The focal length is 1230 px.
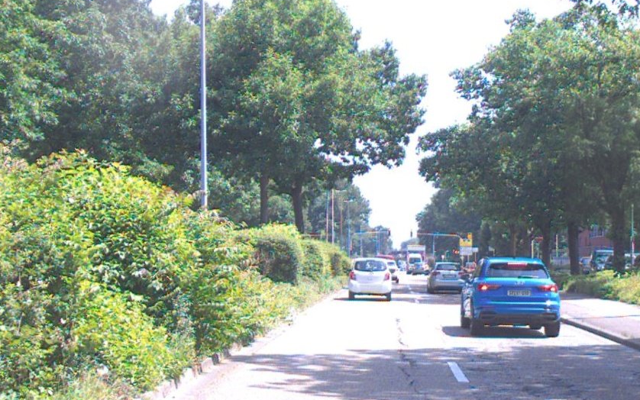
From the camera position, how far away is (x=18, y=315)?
973cm

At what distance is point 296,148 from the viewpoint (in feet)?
150

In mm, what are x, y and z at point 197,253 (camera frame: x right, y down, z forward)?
(-1598, 660, 16082)

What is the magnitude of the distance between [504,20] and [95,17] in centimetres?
2128

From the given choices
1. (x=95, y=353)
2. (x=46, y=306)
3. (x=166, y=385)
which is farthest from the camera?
(x=166, y=385)

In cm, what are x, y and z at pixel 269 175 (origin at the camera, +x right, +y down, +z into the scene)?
(-206, -94, 5133)

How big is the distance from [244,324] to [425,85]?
154 ft

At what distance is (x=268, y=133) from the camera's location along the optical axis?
1799 inches

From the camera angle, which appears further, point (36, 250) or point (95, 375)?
point (95, 375)

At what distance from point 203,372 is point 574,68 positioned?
3144 cm

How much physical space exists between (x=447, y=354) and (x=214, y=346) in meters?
4.35

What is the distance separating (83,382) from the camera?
430 inches

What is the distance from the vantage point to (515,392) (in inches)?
572

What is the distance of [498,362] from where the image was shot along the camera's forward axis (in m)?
18.7

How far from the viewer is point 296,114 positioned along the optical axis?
150 ft

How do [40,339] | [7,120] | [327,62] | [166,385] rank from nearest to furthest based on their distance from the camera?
1. [40,339]
2. [166,385]
3. [7,120]
4. [327,62]

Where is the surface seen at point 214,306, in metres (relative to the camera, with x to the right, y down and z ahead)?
(-1.38, 1.32, 16.07)

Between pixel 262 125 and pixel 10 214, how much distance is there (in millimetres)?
36823

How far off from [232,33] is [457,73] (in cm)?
1687

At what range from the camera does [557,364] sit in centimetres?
1852

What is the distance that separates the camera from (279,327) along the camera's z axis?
2669cm

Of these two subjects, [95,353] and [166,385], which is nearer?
[95,353]

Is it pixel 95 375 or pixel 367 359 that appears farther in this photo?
pixel 367 359
